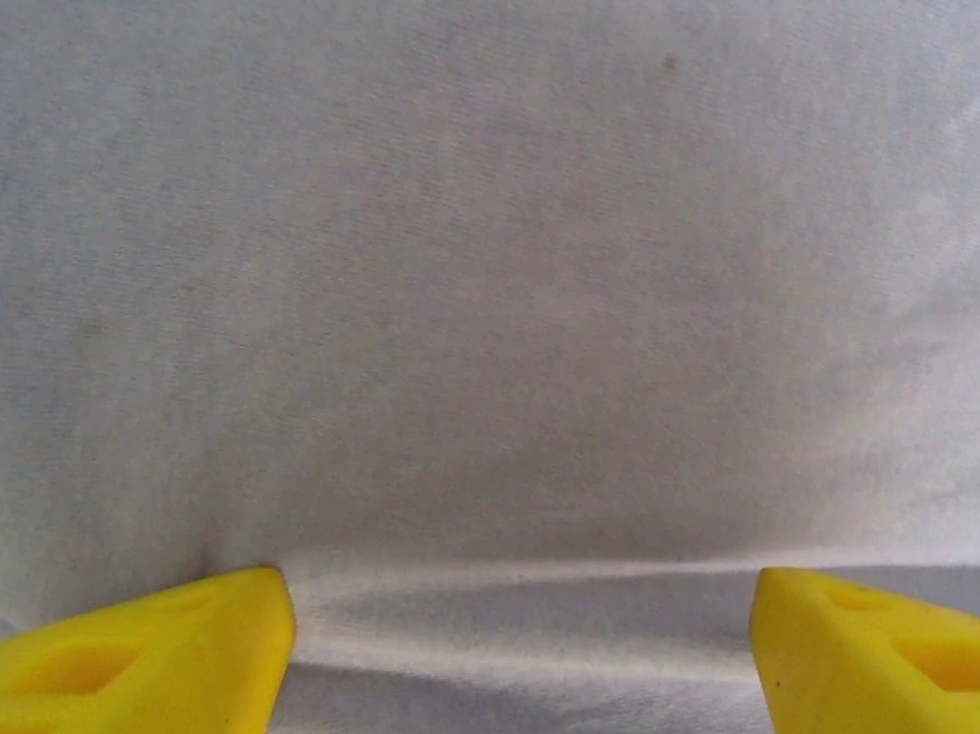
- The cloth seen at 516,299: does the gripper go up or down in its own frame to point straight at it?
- up
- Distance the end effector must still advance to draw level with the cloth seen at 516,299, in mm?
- ~11 millimeters
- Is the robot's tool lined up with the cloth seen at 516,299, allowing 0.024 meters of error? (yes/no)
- no
